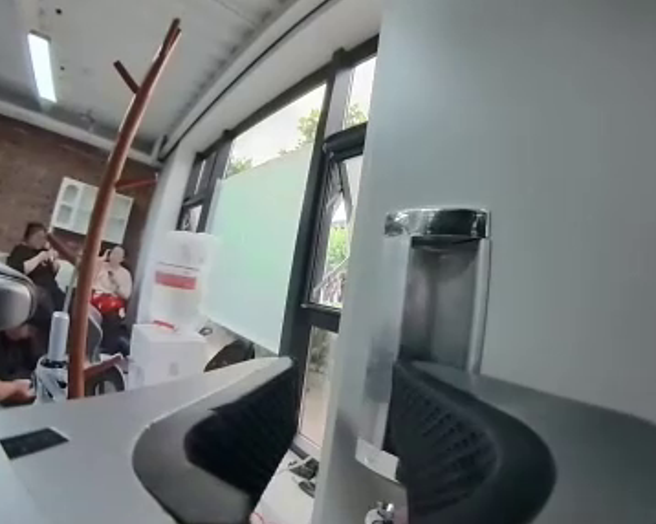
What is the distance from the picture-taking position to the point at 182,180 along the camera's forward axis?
3.27m

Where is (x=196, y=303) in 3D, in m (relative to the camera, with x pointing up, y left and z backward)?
(-0.208, 0.632, -1.297)

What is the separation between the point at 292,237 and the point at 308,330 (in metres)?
0.54

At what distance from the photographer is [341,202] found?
1436mm

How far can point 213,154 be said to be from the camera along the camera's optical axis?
303.1cm

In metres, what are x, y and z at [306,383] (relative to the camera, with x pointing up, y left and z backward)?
(-0.631, 0.112, -1.408)

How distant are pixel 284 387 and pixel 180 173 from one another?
12.658ft

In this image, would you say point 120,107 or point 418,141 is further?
point 120,107

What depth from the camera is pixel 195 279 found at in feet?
4.21

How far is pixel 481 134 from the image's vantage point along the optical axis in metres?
0.10

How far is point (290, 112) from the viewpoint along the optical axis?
193.5 centimetres

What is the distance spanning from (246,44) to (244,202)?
125.5 cm

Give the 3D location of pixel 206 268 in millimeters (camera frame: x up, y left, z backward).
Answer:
(-39, 585, -1296)

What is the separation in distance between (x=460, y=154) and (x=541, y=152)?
0.04 metres

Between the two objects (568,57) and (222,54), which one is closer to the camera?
(568,57)

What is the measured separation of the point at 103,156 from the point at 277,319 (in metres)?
3.63

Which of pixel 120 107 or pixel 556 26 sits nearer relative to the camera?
pixel 556 26

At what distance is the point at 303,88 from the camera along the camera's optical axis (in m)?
1.82

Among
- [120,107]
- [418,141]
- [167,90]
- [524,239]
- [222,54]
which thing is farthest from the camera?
[120,107]

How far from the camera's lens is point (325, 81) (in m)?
1.65

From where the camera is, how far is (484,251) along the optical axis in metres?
0.10

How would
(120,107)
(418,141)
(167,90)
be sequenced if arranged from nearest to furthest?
(418,141), (167,90), (120,107)

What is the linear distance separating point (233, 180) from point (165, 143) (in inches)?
78.02
